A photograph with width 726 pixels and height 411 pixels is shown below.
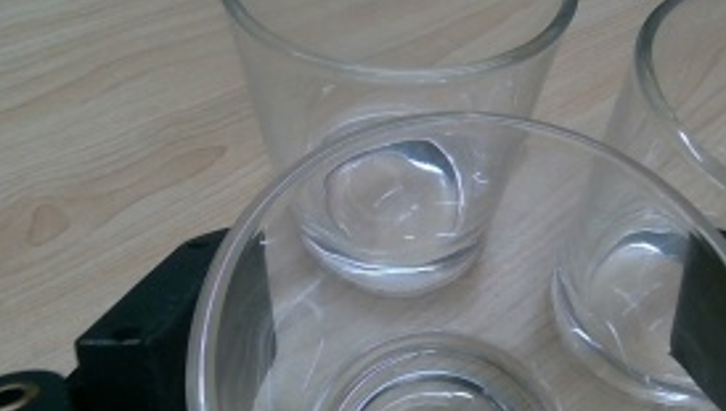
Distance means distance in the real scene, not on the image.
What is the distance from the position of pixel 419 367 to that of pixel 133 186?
4.32 inches

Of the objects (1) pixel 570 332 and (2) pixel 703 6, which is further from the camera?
(1) pixel 570 332

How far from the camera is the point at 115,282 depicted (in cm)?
17.1

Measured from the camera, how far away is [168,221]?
0.18 metres

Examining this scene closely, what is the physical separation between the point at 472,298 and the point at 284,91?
0.08m

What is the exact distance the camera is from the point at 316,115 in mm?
102

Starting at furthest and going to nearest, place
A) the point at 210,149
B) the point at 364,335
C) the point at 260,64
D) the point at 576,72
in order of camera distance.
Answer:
the point at 576,72, the point at 210,149, the point at 364,335, the point at 260,64

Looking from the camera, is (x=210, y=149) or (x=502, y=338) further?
(x=210, y=149)

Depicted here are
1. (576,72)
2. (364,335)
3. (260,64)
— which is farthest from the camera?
(576,72)

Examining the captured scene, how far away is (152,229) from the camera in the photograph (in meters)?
0.18

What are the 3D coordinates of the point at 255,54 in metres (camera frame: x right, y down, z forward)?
(-0.020, -0.029, 0.115)

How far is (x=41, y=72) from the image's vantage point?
22.4cm

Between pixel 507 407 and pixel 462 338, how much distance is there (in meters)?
0.02

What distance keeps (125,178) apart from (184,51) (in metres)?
0.07

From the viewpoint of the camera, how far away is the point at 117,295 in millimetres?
168

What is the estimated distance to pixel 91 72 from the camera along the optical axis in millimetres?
225

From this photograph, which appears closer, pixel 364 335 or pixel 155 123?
pixel 364 335

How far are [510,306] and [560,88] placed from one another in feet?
0.34

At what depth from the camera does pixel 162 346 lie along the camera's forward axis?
70 millimetres

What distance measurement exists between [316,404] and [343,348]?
14 mm

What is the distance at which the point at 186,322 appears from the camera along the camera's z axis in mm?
76

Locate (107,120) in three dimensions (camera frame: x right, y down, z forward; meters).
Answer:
(-0.088, -0.029, 0.210)

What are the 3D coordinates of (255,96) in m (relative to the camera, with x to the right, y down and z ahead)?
(-0.024, -0.024, 0.132)
